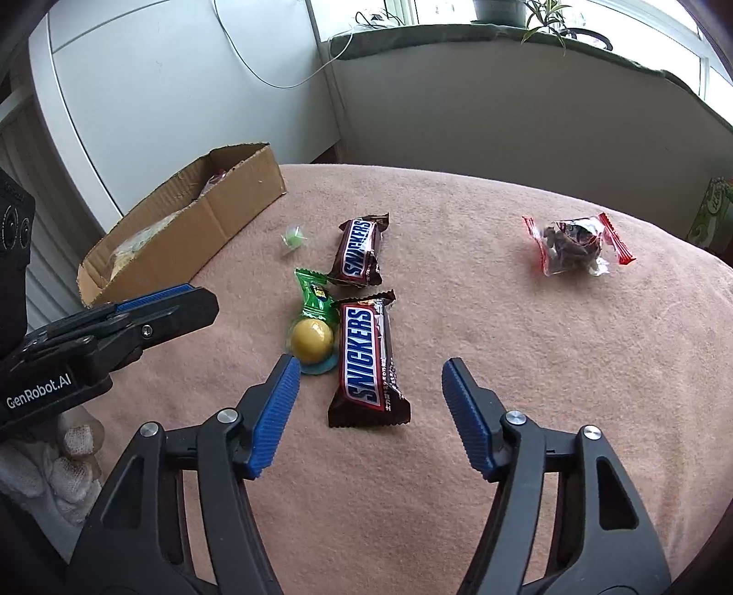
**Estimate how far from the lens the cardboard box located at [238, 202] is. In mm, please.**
I'd estimate 256 millimetres.

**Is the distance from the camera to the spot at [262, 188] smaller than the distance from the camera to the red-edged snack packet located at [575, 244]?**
no

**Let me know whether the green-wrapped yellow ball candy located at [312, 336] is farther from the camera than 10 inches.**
no

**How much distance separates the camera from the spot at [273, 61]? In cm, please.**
45.0 centimetres, roughly.

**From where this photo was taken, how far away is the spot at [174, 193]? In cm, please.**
It's 31.9 centimetres away.

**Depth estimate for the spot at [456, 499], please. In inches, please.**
Around 3.9 inches.

